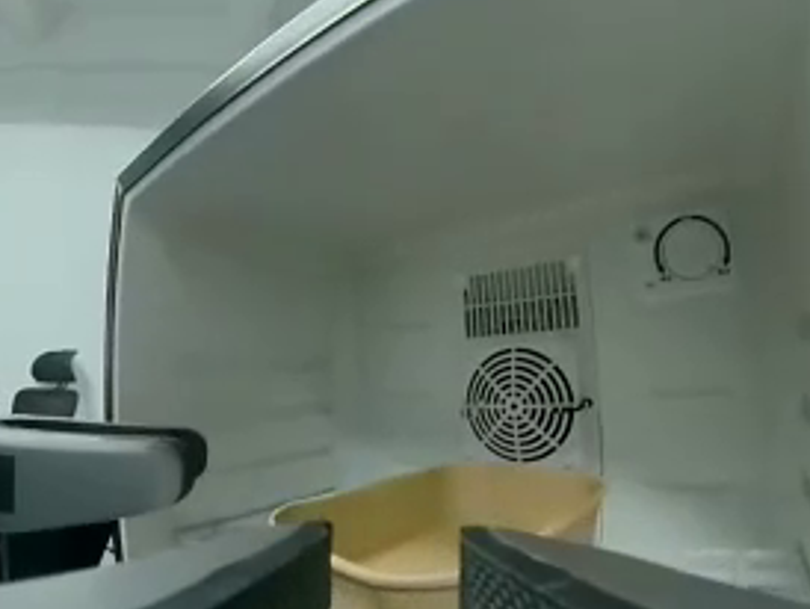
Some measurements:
Prompt: Does the fan grille seen at column 521, row 403 measure wider than 50 mm across? True or false?
Response: True.

Prompt: Compare the depth of the yellow container seen at column 397, row 533 and the fan grille seen at column 521, row 403. Which is farther?
Response: The fan grille.

